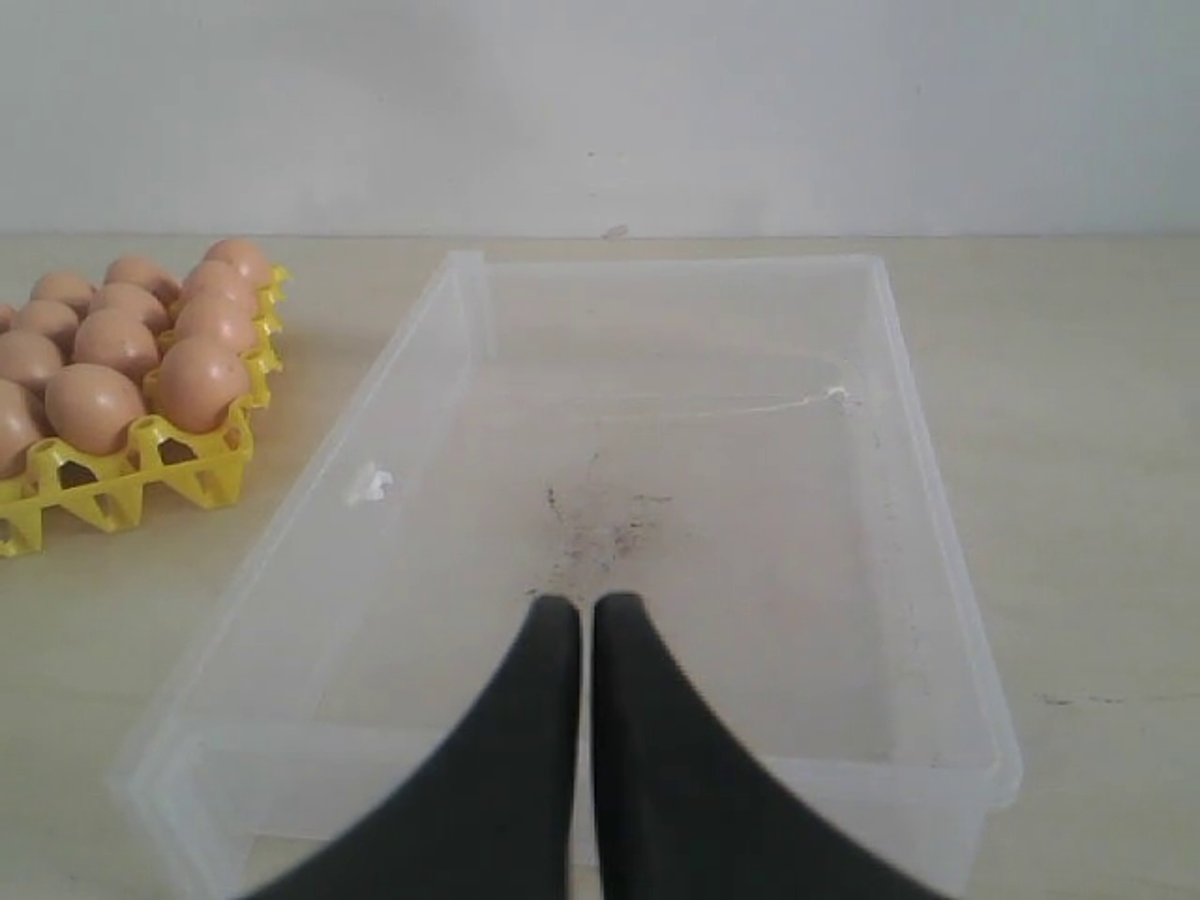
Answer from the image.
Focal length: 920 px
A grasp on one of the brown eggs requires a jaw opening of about 46 mm.
